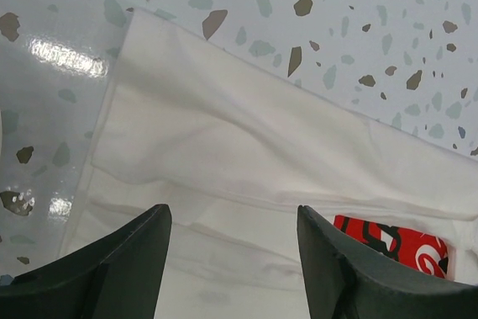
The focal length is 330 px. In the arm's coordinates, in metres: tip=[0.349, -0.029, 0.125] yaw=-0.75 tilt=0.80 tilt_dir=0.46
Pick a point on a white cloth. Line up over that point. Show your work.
White cloth: at (201, 133)
Where the gripper would land: (188, 172)
Error right in the picture ≈ 0.010 m
Error up in the picture ≈ 0.030 m
Picture right, in the arm's axes = (cos(yaw), sin(yaw)) = (cos(-0.75), sin(-0.75)) = (0.732, -0.682)
Picture up, in the arm's axes = (-sin(yaw), cos(yaw)) = (0.682, 0.732)
Move = error right × picture right + error up × picture up = 0.010 × (0.732, -0.682) + 0.030 × (0.682, 0.732) = (0.028, 0.015) m
Target = tip + move = (0.349, -0.029) + (0.028, 0.015) = (0.377, -0.014) m
Distance to move = √(0.028² + 0.015²) = 0.032 m
Lined up already (within 0.02 m)? 0.032 ≥ 0.02, so no
